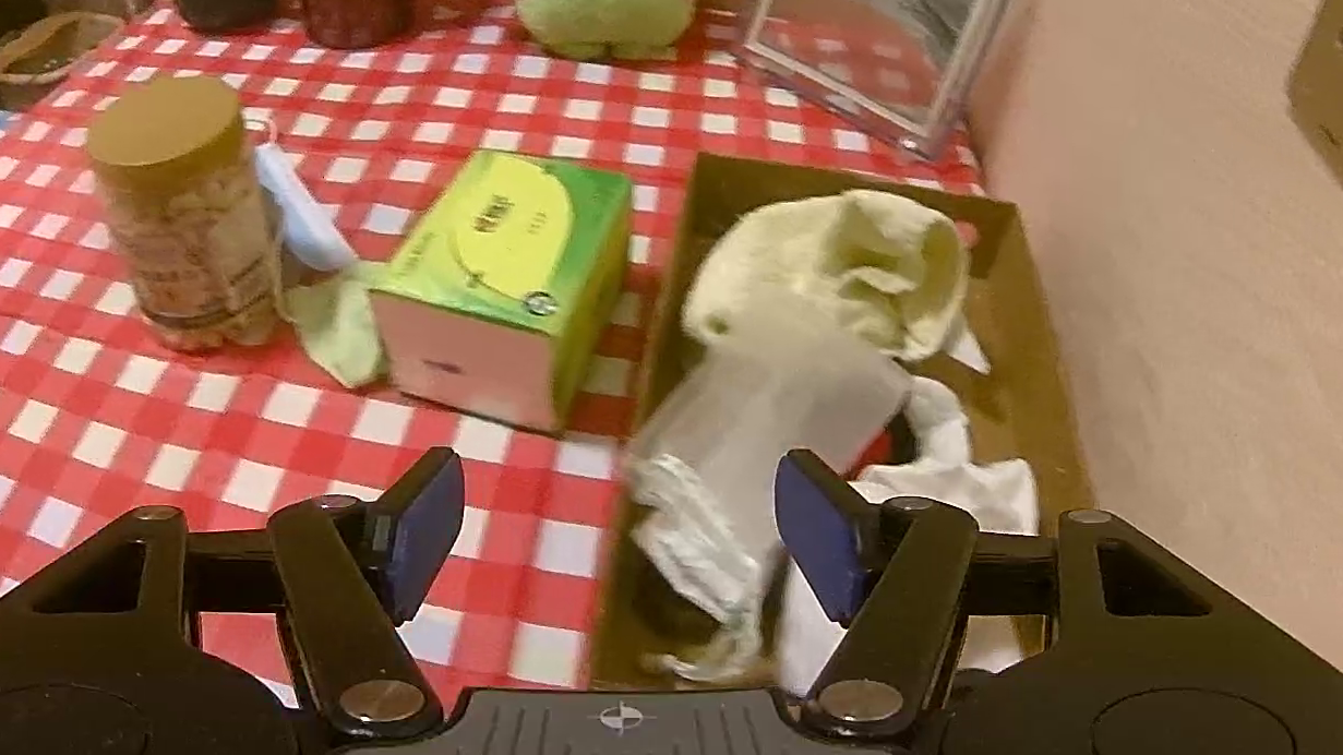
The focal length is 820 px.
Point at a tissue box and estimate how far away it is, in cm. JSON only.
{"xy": [498, 296], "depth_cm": 37.7}
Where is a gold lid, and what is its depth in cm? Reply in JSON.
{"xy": [170, 128], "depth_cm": 39.2}
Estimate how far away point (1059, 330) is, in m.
0.46
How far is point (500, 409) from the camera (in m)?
0.41
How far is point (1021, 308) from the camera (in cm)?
45.4
